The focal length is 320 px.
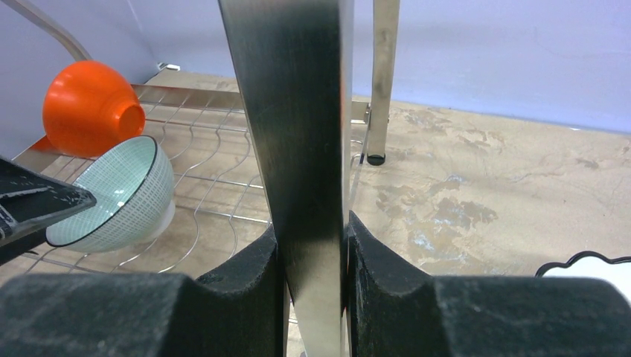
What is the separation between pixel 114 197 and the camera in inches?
11.49

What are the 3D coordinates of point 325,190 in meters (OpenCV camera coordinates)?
(0.001, 0.001, 0.075)

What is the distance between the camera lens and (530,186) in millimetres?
365

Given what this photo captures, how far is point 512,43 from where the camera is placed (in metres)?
0.416

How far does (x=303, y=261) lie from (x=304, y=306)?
0.030 metres

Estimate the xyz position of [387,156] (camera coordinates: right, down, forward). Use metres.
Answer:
(0.084, -0.035, 0.414)

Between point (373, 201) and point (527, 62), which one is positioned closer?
point (373, 201)

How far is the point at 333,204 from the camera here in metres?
0.078

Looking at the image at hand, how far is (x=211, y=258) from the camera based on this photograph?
0.329m

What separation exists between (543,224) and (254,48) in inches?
14.56

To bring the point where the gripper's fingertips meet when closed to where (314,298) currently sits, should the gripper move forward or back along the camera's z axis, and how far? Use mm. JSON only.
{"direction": "back", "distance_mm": 37}

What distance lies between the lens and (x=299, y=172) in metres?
0.072

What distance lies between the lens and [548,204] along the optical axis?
1.131 ft

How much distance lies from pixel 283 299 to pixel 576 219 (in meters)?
0.362

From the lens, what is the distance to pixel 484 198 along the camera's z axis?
357 mm

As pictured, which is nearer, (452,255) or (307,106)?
(307,106)

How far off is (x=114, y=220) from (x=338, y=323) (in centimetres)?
18.7

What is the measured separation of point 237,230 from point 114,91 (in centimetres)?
20.3

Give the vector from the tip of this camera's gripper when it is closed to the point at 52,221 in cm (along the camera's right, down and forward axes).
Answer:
(-18.6, 1.1, 7.3)

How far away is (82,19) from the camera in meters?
0.519

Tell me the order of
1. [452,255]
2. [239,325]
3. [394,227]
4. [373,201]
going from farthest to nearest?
[373,201]
[394,227]
[452,255]
[239,325]

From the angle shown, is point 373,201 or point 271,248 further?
point 373,201

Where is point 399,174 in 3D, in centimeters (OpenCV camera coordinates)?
(9.5, -1.2, 39.2)

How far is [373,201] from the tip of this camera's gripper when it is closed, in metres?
0.224

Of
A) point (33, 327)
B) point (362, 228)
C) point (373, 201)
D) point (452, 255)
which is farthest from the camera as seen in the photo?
point (373, 201)

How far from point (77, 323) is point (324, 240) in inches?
2.47

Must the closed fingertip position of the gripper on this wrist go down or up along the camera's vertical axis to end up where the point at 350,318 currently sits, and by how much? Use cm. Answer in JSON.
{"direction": "down", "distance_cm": 2.6}
